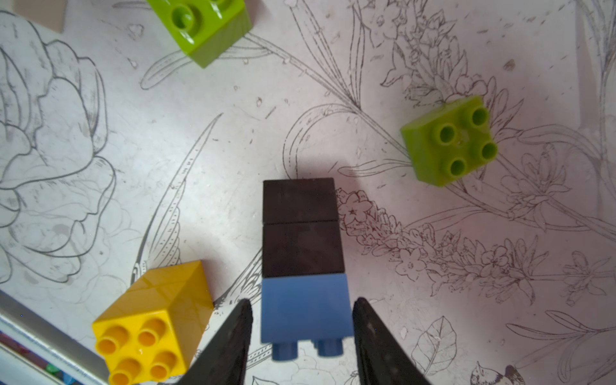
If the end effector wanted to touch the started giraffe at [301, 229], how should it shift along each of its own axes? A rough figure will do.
Measured from the fingertips in the gripper frame, the started giraffe at [301, 229] lies 0 cm left, 3 cm up and 1 cm forward.
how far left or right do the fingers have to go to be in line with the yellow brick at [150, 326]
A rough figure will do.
For the fingers to line up with the yellow brick at [150, 326], the hand should shift 6 cm left.
